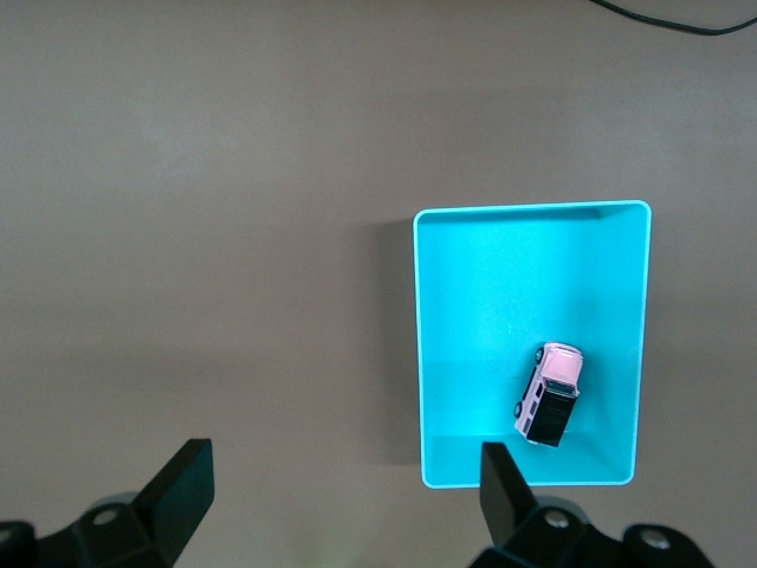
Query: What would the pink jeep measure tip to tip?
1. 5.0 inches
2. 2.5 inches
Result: 1
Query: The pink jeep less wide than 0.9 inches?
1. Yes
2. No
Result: 2
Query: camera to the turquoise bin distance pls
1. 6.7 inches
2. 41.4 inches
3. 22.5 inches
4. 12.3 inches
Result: 3
